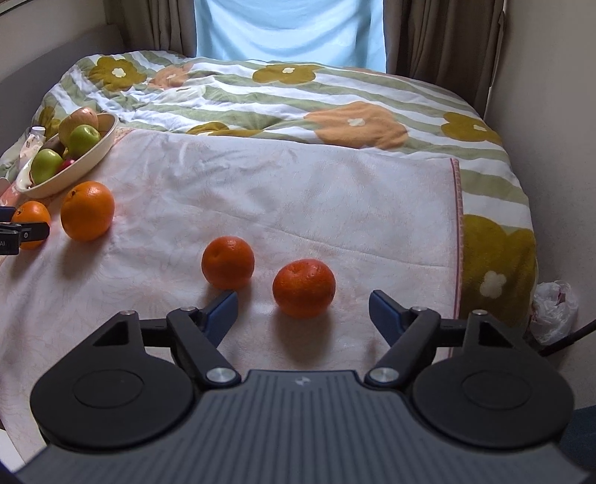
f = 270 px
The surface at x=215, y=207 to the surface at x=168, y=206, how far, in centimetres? 4.8 cm.
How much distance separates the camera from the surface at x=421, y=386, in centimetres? 5.0 cm.
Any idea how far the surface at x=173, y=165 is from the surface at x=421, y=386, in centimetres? 30.5 cm.
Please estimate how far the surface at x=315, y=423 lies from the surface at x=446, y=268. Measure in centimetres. 17.4 cm.
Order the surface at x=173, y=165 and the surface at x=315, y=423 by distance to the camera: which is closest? The surface at x=315, y=423.
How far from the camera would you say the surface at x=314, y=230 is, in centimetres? 21.9 cm.
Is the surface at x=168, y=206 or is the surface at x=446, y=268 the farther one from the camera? The surface at x=168, y=206.
